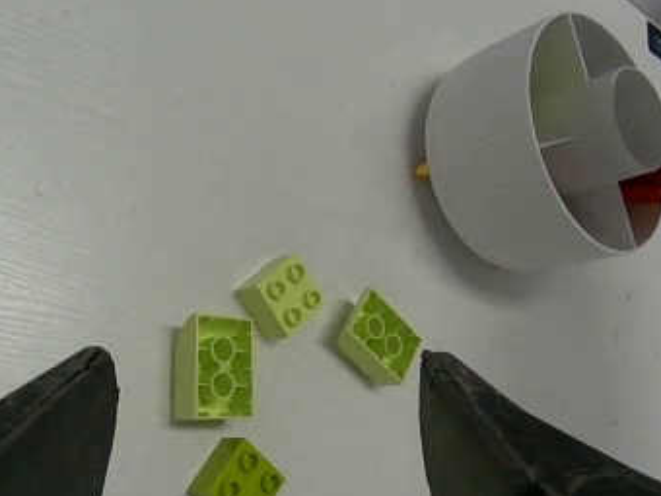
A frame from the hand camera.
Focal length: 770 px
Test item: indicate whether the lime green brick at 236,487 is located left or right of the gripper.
left
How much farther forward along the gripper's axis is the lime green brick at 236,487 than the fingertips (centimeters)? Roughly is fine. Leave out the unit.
7
